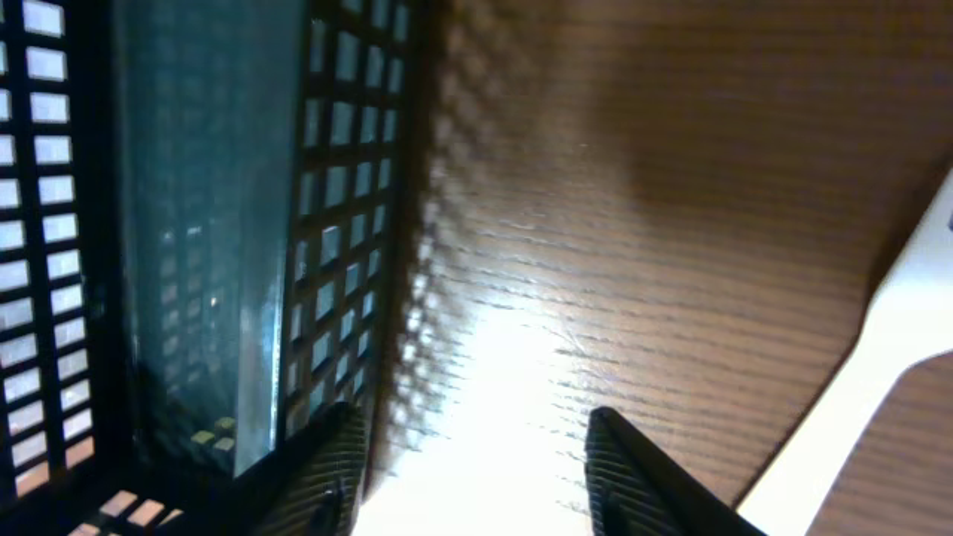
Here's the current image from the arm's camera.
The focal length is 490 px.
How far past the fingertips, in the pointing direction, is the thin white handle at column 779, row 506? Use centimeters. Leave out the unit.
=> 3.3
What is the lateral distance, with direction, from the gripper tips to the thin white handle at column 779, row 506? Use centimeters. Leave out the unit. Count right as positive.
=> 9.5
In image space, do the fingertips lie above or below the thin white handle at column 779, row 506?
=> above
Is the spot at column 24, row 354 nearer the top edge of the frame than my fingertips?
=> yes
